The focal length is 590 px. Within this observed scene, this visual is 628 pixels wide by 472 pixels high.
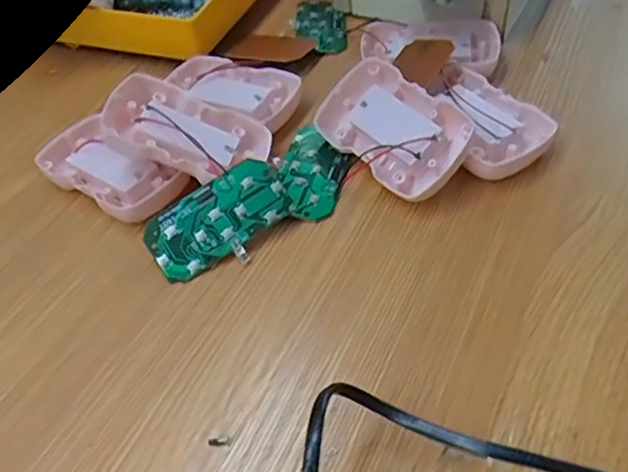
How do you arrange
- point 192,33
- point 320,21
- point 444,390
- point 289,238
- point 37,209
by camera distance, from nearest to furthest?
point 444,390, point 289,238, point 37,209, point 192,33, point 320,21

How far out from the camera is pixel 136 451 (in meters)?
0.237

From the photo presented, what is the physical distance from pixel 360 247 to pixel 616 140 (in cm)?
16.1

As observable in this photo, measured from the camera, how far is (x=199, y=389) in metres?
0.253

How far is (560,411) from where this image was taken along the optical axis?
23.3 centimetres

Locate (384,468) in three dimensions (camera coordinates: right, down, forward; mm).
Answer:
(27, 88, 224)

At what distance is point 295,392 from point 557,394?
0.350 feet

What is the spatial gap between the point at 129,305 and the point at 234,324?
0.056m

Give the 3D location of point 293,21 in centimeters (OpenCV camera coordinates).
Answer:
(-1.6, -16.0, 44.2)

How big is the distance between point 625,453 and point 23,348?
0.861 ft

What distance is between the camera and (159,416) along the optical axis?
246 millimetres

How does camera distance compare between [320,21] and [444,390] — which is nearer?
[444,390]

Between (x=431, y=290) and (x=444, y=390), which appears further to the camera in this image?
(x=431, y=290)

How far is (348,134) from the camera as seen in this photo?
0.339 meters

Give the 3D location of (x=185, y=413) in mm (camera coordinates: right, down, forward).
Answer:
(-53, 74, 246)

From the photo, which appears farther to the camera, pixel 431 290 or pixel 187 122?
pixel 187 122

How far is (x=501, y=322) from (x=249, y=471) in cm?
12.6

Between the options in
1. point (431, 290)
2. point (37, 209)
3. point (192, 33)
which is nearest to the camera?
point (431, 290)

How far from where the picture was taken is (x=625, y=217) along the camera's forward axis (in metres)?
0.294

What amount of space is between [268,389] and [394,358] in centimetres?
5.5

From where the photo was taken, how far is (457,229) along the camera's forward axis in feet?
0.995

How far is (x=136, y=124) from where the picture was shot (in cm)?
31.4

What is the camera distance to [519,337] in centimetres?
25.8
